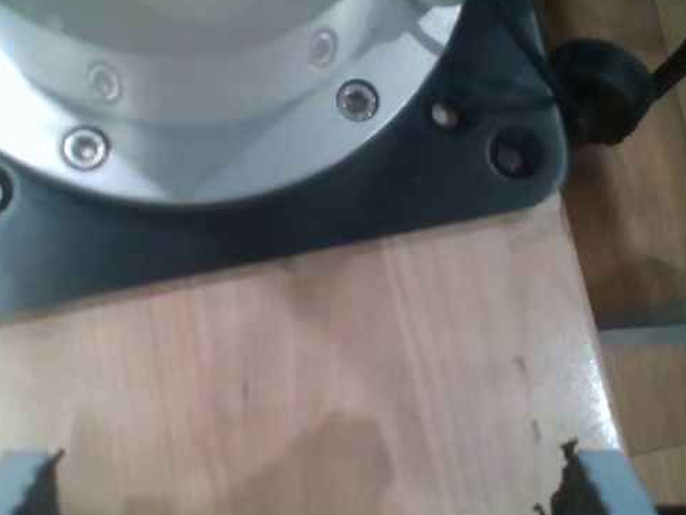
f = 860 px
Q1. The black mounting plate near (304, 210) from pixel (666, 0), distance? Roughly is fine. Say it as you would aloud.
A1. One hundred eight centimetres.

Q2. hey which is further back, pixel (666, 0) or the black mounting plate near (304, 210)
A2. Pixel (666, 0).

Q3. Tell me the distance between the camera and pixel (356, 88). Roughly is fine. Say it as you would aloud.
A3. Fourteen centimetres.

Q4. depth from camera for pixel (665, 171)
Roughly is fine. Say it as you would aloud.
A4. One hundred two centimetres.

Q5. Pixel (590, 226) and pixel (558, 329): which one is nearer to the camera?
A5. Pixel (558, 329).

